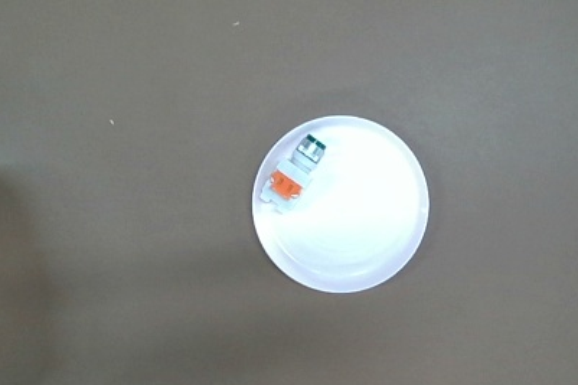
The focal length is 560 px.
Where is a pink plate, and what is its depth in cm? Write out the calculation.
Pixel: (361, 217)
Opposite edges: (252, 204), (430, 204)
Apparent size = 430 − 252 = 178 px
True size ≈ 18.5 cm
Depth = focal length × true size ÷ apparent size = 560 × 18.5 ÷ 178 = 58.2 cm
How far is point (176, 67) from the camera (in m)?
0.58
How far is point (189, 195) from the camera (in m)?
0.60
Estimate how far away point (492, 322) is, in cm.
61.3
